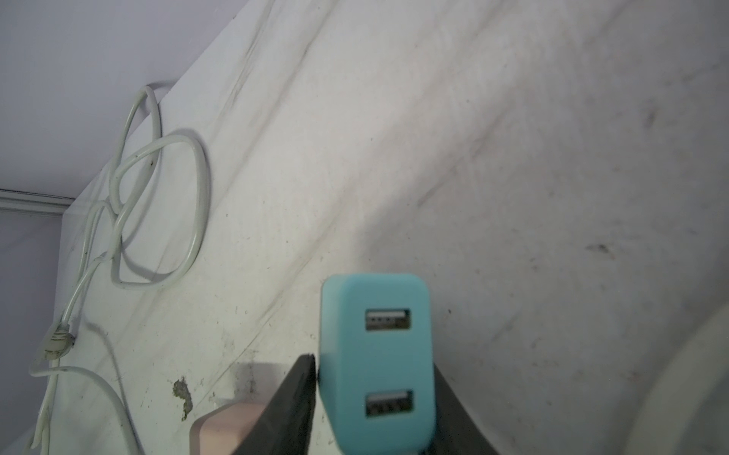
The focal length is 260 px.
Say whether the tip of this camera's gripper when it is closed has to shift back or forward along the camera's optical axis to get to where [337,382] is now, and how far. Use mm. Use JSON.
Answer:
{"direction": "back", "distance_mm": 30}

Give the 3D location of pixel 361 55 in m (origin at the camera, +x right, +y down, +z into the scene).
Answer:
(0.001, -0.080, 0.135)

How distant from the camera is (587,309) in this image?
3.05 inches

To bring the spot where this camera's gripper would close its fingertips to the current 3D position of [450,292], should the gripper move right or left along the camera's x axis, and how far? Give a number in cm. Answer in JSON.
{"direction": "right", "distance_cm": 3.6}

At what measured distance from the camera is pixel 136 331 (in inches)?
10.24

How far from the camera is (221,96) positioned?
0.692 feet

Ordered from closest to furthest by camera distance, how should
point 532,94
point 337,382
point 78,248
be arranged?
point 337,382
point 532,94
point 78,248

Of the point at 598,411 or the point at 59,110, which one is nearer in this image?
the point at 598,411

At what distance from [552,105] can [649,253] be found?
1.99 inches

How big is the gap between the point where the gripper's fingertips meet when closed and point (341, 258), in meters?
0.05

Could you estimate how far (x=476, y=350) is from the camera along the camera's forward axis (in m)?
0.09

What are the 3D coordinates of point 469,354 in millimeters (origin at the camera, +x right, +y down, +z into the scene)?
(40, 46, 94)

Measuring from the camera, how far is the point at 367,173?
12.6 cm

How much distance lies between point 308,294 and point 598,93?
14.0cm

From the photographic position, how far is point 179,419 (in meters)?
0.20

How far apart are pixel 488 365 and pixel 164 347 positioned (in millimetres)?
259

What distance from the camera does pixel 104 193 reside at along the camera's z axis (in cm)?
37.0

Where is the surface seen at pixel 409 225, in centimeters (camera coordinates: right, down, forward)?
(2.2, 0.2, 11.1)

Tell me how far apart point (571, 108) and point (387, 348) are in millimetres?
92

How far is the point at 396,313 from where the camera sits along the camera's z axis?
0.07m

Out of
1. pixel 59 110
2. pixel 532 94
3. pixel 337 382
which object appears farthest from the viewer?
pixel 59 110

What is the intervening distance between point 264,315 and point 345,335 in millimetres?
109

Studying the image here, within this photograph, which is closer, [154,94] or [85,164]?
[154,94]

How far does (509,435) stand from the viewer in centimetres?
8.5

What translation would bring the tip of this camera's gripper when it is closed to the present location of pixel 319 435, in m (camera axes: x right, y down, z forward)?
(-0.019, 0.049, 0.032)

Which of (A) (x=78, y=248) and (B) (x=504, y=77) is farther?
(A) (x=78, y=248)

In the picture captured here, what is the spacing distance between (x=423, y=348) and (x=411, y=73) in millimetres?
107
